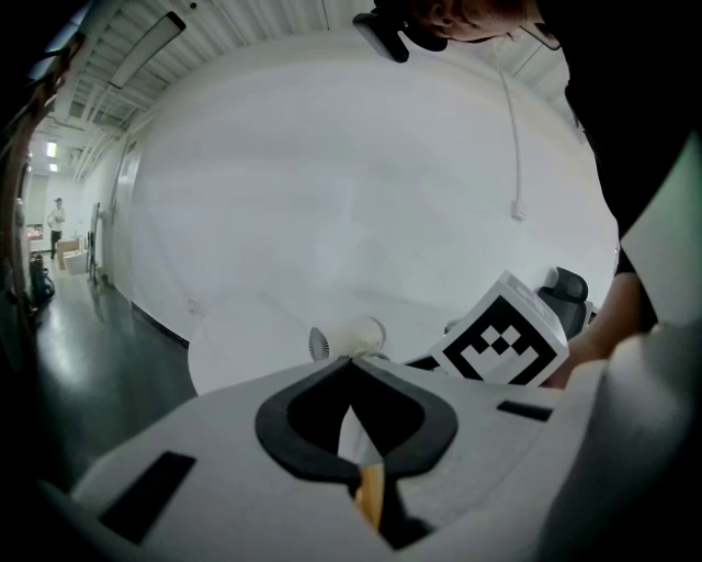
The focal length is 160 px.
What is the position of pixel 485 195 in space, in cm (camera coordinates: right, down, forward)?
(69.8, -42.5, 64.8)

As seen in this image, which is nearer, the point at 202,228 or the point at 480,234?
the point at 480,234

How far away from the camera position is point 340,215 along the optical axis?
730 millimetres

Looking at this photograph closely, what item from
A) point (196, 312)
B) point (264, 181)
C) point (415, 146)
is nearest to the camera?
point (415, 146)

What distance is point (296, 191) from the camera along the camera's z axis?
0.731 metres

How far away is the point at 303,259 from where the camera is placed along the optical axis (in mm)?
776

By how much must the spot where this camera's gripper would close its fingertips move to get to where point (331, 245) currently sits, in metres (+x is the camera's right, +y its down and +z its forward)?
(-0.085, -0.211, 0.643)

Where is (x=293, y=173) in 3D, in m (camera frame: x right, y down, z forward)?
(-0.273, -0.524, 0.719)

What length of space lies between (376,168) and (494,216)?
649mm

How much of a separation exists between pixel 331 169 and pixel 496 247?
918 mm

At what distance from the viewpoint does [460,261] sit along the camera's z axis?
0.709m

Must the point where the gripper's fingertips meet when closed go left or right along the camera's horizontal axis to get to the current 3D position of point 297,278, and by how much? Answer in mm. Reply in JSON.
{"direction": "left", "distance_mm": 257}

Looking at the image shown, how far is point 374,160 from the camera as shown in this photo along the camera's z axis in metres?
0.678

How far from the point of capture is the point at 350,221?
0.730 metres

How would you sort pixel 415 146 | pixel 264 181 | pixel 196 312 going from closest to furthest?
pixel 415 146 → pixel 264 181 → pixel 196 312

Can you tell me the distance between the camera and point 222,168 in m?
0.742

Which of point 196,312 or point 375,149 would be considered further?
point 196,312

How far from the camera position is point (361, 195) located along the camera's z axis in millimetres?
709

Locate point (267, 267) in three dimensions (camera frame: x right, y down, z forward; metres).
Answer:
(-0.419, -0.061, 0.800)

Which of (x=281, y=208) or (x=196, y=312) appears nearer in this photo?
(x=281, y=208)

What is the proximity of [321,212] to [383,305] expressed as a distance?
0.523 m

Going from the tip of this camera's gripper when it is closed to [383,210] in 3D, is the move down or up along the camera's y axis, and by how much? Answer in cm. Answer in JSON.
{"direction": "up", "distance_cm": 36.7}

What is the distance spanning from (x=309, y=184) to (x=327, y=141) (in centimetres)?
25.2

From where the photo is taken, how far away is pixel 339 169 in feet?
2.291

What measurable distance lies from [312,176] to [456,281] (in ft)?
2.853

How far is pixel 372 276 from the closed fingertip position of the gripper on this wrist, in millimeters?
656

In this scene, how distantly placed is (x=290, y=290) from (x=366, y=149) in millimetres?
790
